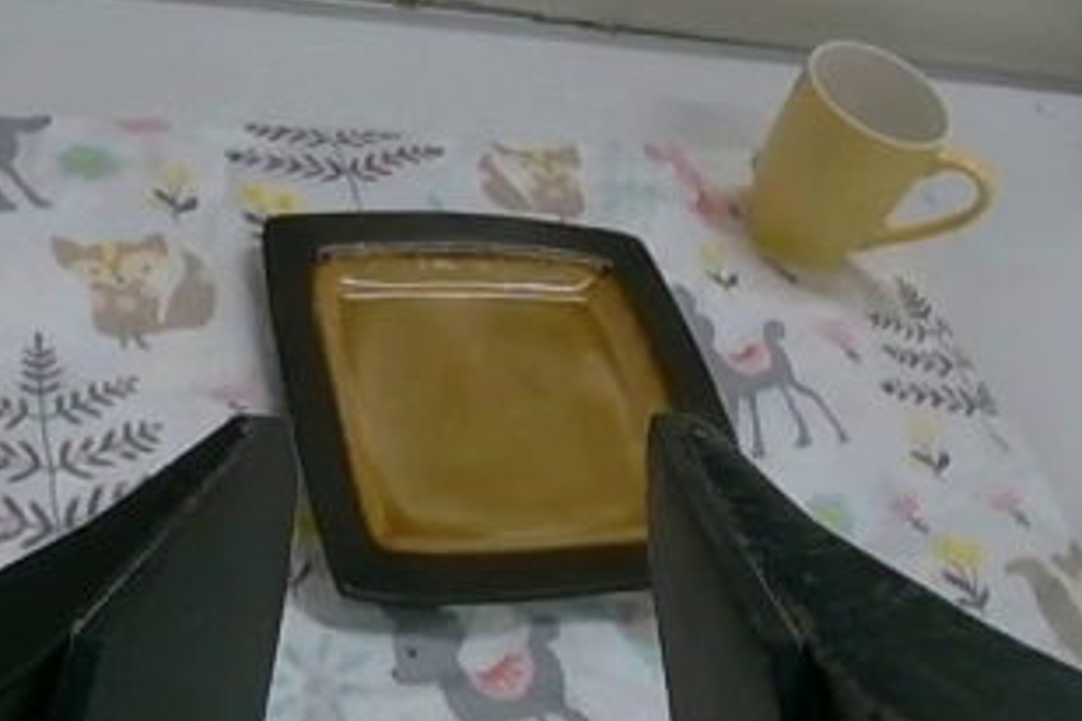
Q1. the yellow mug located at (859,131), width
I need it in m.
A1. approximately 0.100 m

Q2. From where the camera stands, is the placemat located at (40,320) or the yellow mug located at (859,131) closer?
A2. the placemat

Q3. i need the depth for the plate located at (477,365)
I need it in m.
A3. approximately 0.609 m

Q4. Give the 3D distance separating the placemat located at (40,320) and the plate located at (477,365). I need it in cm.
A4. approximately 18.5 cm

